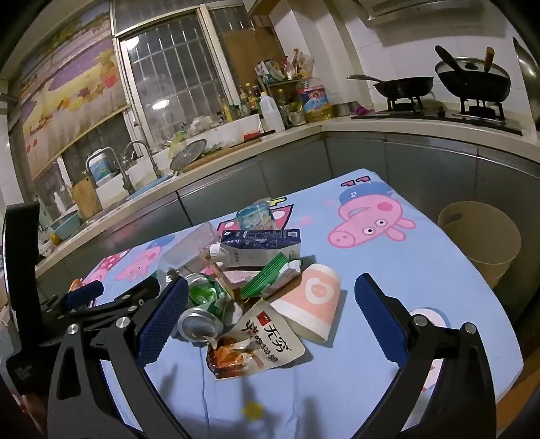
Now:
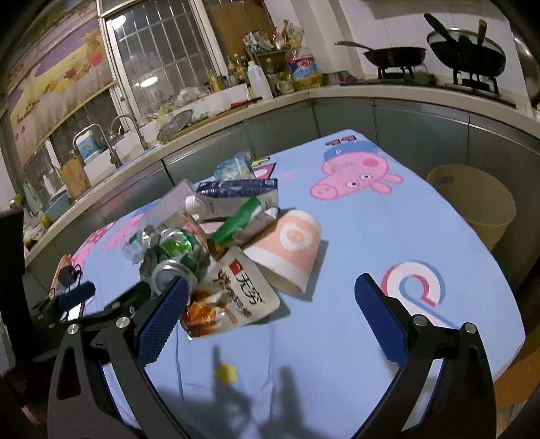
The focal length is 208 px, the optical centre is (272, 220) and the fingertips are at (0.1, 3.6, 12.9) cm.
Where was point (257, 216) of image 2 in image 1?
[284, 273]
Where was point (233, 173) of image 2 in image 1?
[255, 221]
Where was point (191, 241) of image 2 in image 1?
[216, 288]
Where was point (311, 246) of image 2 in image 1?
[332, 298]
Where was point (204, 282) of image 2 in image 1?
[232, 331]
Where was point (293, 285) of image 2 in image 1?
[316, 334]
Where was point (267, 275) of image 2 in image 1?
[293, 326]
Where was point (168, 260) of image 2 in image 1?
[195, 308]
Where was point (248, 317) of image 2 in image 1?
[275, 362]
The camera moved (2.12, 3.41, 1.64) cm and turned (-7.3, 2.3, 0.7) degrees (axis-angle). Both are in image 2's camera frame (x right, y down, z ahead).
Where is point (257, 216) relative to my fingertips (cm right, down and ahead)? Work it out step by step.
Same point in image 1: (284, 273)
Lens distortion: small
Corrected for the turn = (284, 273) rotated by (7.3, -2.3, -0.7) degrees = (276, 245)
Shift in y = 245 − 216 = 29 px
Pixels from centre = 245 − 220 = 25 px
Depth = (focal length × move down − pixels from centre × move ahead) / shift = (208 × 3.41 − 25 × 1.64) / 29 = (709.28 − 41) / 29 = 668.28 / 29 = 23.0 cm
Right of the camera = (x − centre x) × depth / focal length = (257 − 272) × 23.0 / 208 = -1.7 cm
Down from the camera = (y − centre y) × depth / focal length = (216 − 220) × 23.0 / 208 = -0.4 cm
From the fingertips = (right, down, depth) − fingertips = (-1.7, -0.4, 23.0) − (0.1, 3.6, 12.9) = (-1.8, -4.0, 10.1) cm
Between the fingers? no
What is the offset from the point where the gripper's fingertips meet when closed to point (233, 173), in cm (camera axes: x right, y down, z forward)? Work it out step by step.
Same point in image 1: (255, 221)
Lens distortion: small
Corrected for the turn = (255, 221) rotated by (7.3, -2.3, -0.7) degrees = (246, 195)
Shift in y = 195 − 173 = 22 px
Pixels from centre = 195 − 220 = -25 px
Depth = (focal length × move down − pixels from centre × move ahead) / shift = (208 × 3.41 − (-25) × 1.64) / 22 = (709.28 − (-41)) / 22 = 750.28 / 22 = 34.1 cm
Right of the camera ≈ -6.5 cm
Down from the camera ≈ -7.9 cm
From the fingertips = (right, down, depth) − fingertips = (-6.5, -7.9, 34.1) − (0.1, 3.6, 12.9) = (-6.6, -11.5, 21.2) cm
Between the fingers? no
